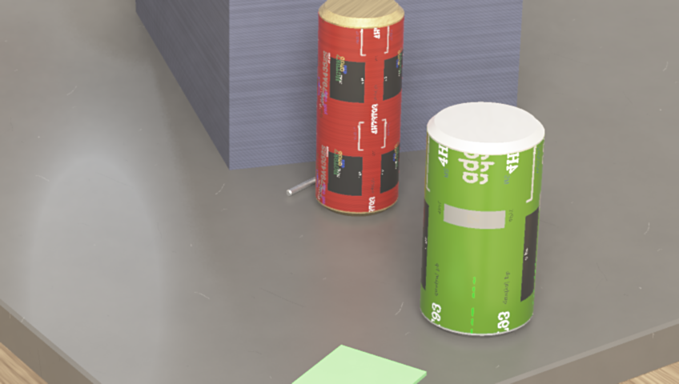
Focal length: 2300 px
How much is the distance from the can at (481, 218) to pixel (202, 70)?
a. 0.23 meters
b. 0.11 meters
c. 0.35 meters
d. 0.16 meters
c.
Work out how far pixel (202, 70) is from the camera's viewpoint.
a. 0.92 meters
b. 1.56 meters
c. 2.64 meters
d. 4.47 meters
b.
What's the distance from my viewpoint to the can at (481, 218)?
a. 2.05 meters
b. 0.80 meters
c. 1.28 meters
c.
